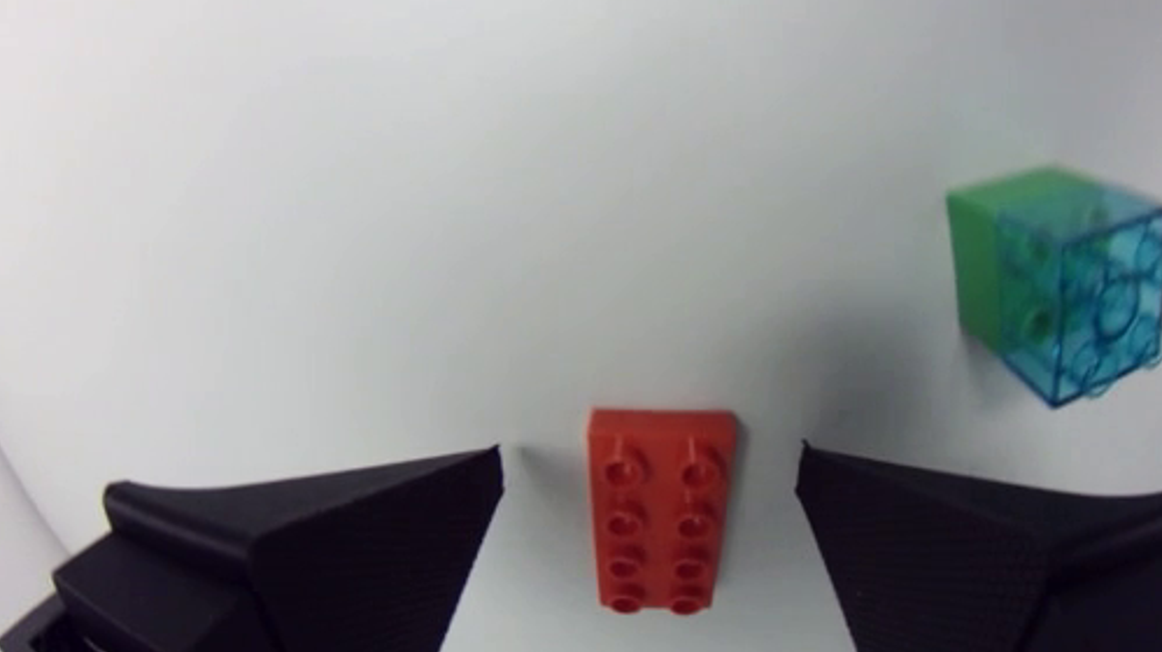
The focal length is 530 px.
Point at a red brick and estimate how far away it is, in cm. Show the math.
Position in the image: (664, 506)
Edges: (592, 511), (727, 511)
Size in the image = 727 − 592 = 135 px
Real size ≈ 3.1 cm
Depth = focal length × real size ÷ size in the image = 530 × 3.1 ÷ 135 = 12.2 cm
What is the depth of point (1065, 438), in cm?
11.6
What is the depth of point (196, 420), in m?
0.125
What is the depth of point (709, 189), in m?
0.094
